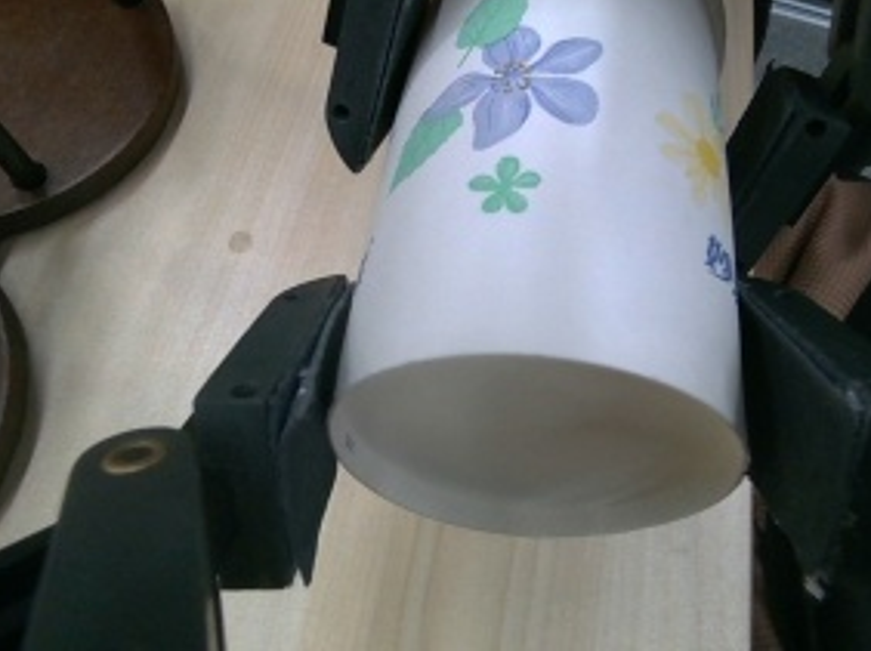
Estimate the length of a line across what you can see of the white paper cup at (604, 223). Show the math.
Physical size ≈ 4.1 cm
Edges: (378, 223), (727, 223)
Apparent size = 727 - 378 = 349 px
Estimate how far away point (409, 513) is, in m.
0.162
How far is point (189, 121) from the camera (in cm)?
19.6
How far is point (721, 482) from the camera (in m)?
0.078
